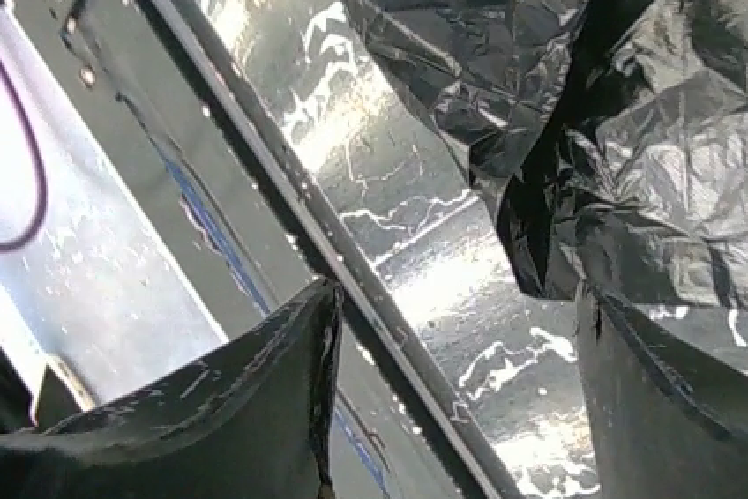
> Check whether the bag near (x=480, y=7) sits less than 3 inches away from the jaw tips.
no
